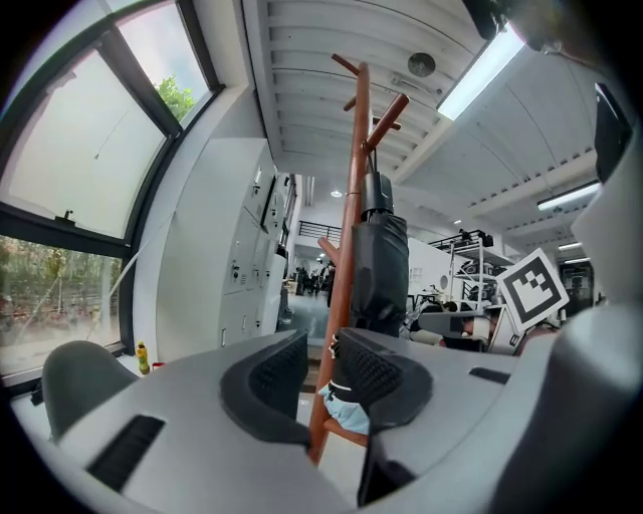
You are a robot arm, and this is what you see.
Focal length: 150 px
1. I need to know which of the point at 362,300 and the point at 347,282 is farther from the camera.
the point at 347,282
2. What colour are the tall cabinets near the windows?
The cabinets are white.
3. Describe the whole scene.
A gripper with black textured fingers faces a reddish-brown stand with pegs, and a black item hangs on its right side. On the left are large dark-framed windows, a chair and tall cabinets. On the right are shelving and a board with a black-and-white square marker, under a white ceiling with long lights.
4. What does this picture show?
It shows a gripper's two black fingers in front of a reddish-brown coat stand with a black item hanging from it, inside a large bright room.
